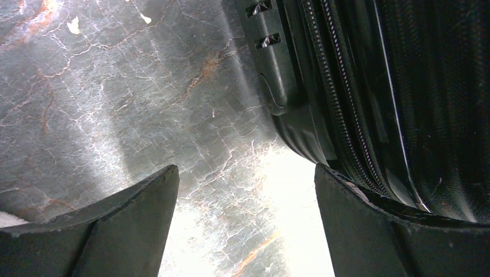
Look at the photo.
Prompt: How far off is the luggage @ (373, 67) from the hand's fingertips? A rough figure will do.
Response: That's about 3 inches.

